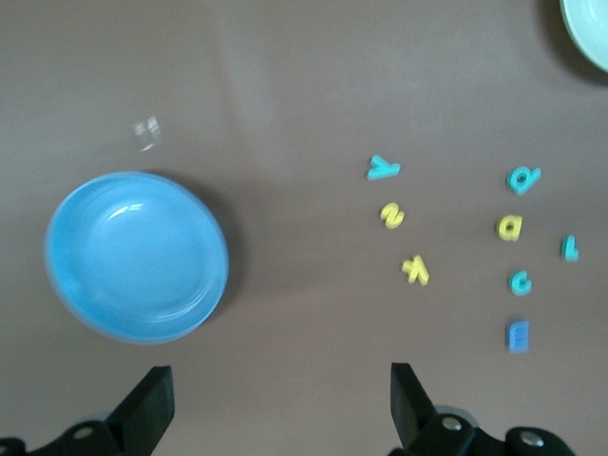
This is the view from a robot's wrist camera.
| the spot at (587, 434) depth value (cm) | 50 |
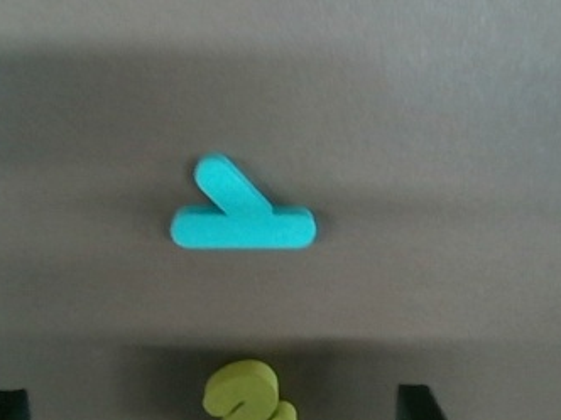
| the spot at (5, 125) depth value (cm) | 16 |
